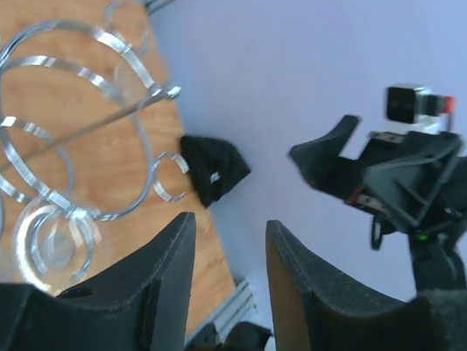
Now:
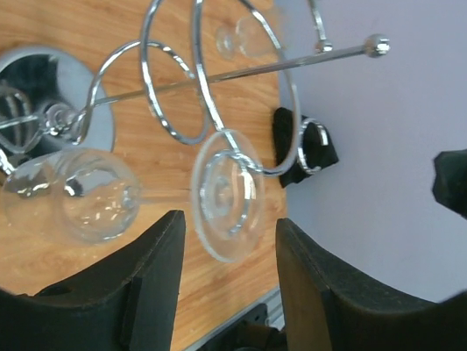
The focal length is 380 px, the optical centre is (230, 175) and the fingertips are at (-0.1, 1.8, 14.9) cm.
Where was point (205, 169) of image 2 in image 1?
[32, 232]
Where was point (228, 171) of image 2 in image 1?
[61, 227]
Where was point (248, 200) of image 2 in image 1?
[94, 245]
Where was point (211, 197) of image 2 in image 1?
[47, 254]
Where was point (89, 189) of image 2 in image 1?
out of view
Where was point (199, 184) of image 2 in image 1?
[27, 247]
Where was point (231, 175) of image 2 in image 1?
[68, 229]
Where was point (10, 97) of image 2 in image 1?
out of view
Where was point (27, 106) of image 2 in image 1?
out of view
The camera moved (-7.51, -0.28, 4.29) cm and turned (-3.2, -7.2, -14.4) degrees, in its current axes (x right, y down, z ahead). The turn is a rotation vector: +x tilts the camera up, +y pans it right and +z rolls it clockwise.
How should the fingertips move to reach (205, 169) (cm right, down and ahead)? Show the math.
Match in image 1: (32, 232)
Lens distortion: small
Corrected for the turn = (32, 232) rotated by (3.2, 7.2, 14.4) degrees = (85, 166)
Disparity in x = 85 - 205 = -120 px
Pixels from centre = 85 - 230 = -145 px
Depth = (focal length * move right - pixels from centre * move ahead) / disparity = (380 * (-7.51) - (-145) * 4.29) / (-120) = (-2853.8 - (-622.05)) / (-120) = -2231.75 / (-120) = 18.6 cm
Right of the camera = (x - centre x) * depth / focal length = (205 - 230) * 18.6 / 380 = -1.2 cm
Down from the camera = (y - centre y) * depth / focal length = (169 - 175) * 18.6 / 380 = -0.3 cm
From the fingertips = (right, down, depth) - fingertips = (-1.2, -0.3, 18.6) - (-0.1, 1.8, 14.9) = (-1.1, -2.1, 3.7) cm
Between the fingers? no
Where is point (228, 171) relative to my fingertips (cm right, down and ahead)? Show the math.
Match in image 1: (61, 227)
Lens distortion: small
Corrected for the turn = (61, 227) rotated by (3.2, 7.2, 14.4) degrees = (111, 168)
Disparity in x = 111 - 228 = -117 px
Pixels from centre = 111 - 230 = -119 px
Depth = (focal length * move right - pixels from centre * move ahead) / disparity = (380 * (-7.51) - (-119) * 4.29) / (-117) = (-2853.8 - (-510.51)) / (-117) = -2343.29 / (-117) = 20.0 cm
Right of the camera = (x - centre x) * depth / focal length = (228 - 230) * 20.0 / 380 = -0.1 cm
Down from the camera = (y - centre y) * depth / focal length = (171 - 175) * 20.0 / 380 = -0.2 cm
From the fingertips = (right, down, depth) - fingertips = (-0.1, -0.2, 20.0) - (-0.1, 1.8, 14.9) = (0.0, -2.0, 5.1) cm
Between the fingers? no
